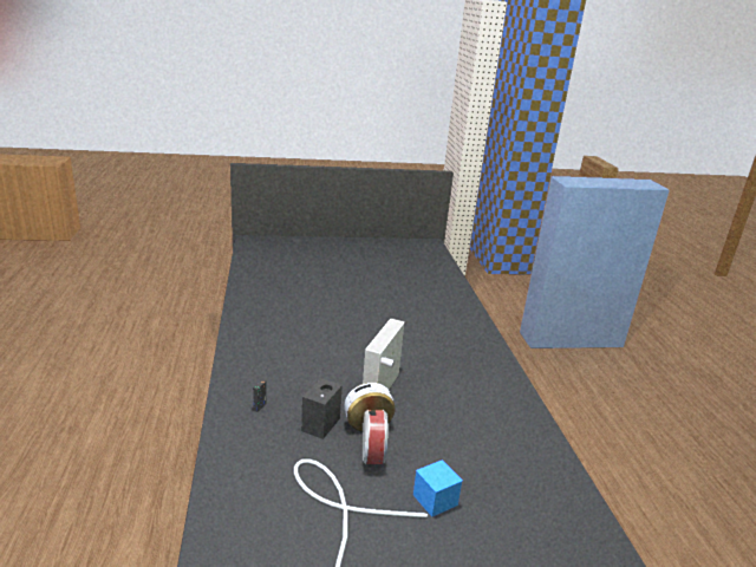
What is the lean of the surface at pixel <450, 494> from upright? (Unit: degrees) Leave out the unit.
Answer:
0
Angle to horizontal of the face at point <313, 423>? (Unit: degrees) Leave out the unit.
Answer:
90
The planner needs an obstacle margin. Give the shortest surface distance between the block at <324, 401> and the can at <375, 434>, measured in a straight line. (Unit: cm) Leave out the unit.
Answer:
6.0
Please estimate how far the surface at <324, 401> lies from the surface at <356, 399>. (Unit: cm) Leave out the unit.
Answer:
5.4
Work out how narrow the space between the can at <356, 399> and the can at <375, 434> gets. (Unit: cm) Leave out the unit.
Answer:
1.5
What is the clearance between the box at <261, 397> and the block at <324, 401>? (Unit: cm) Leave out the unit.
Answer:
9.3
